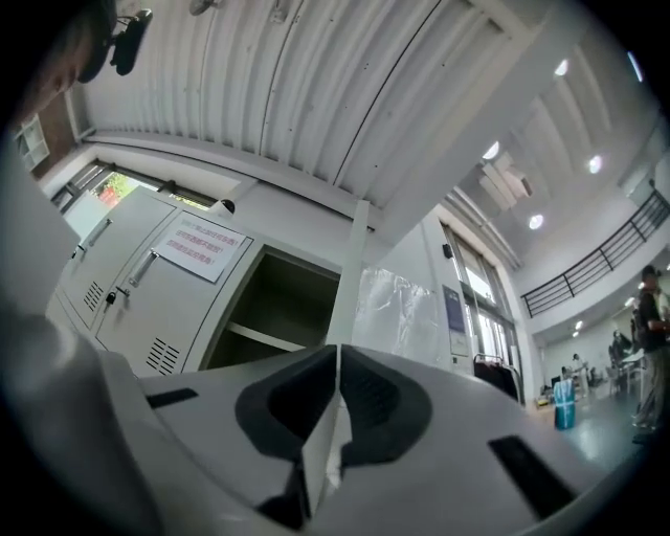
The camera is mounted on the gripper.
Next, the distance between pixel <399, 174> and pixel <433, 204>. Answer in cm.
38.5 cm

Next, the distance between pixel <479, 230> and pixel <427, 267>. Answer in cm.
374.1 cm

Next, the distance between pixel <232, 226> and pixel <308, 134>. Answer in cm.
111.3 cm

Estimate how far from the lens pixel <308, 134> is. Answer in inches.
39.9 in

